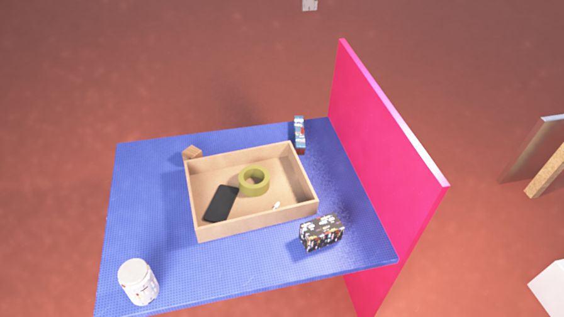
- the box at (321, 232) depth: 4 ft
- deeper object, the jar at (138, 281) vs the phone at (221, 204): the phone
- range to the cube at (191, 153): 4 ft
- Euclidean the cube at (191, 153)–the jar at (138, 281): 2 ft
- camera depth of the surface at (342, 236): 4 ft
- camera depth of the surface at (345, 277): 5 ft
